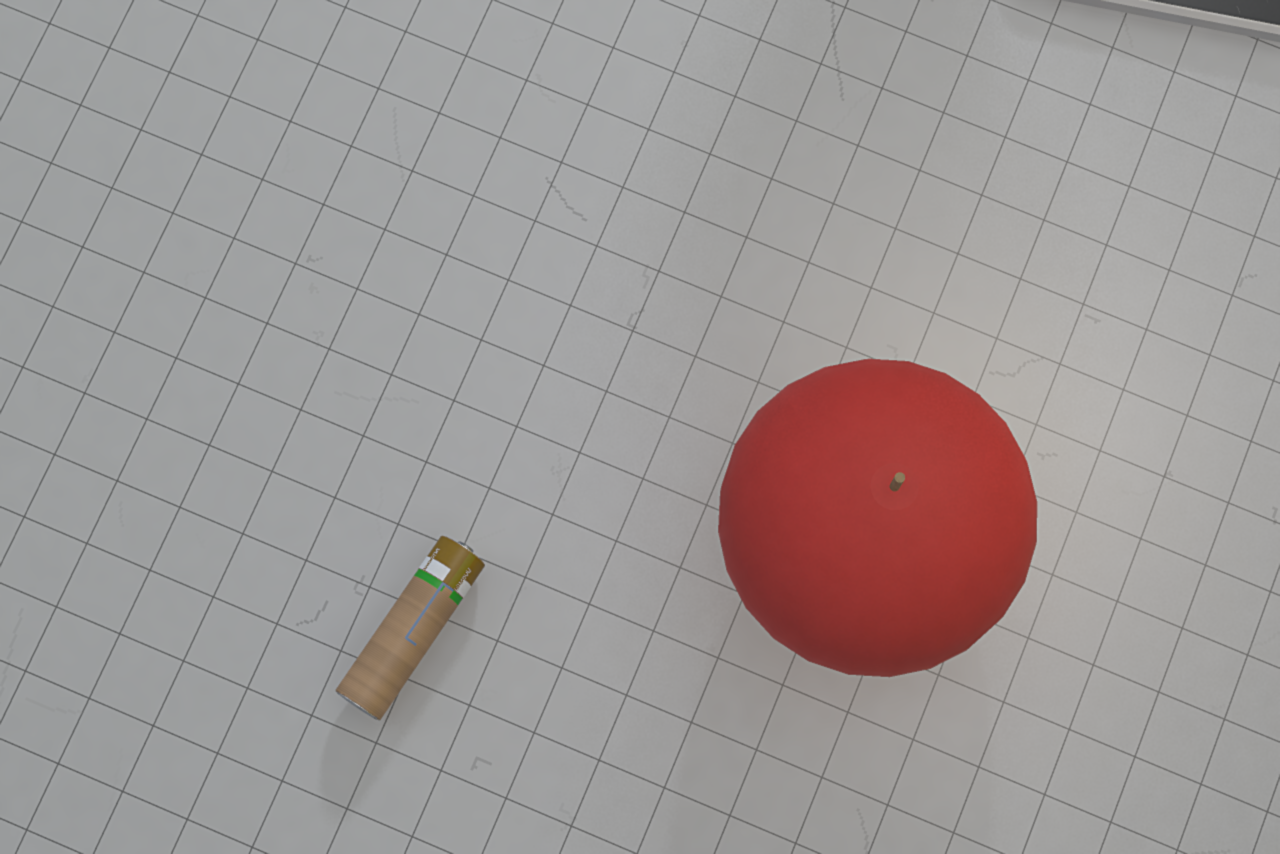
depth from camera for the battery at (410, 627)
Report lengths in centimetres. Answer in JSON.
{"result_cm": 63.6}
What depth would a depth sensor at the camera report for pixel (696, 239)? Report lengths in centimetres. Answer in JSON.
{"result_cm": 67.7}
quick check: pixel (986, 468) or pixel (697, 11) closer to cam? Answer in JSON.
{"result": "pixel (986, 468)"}
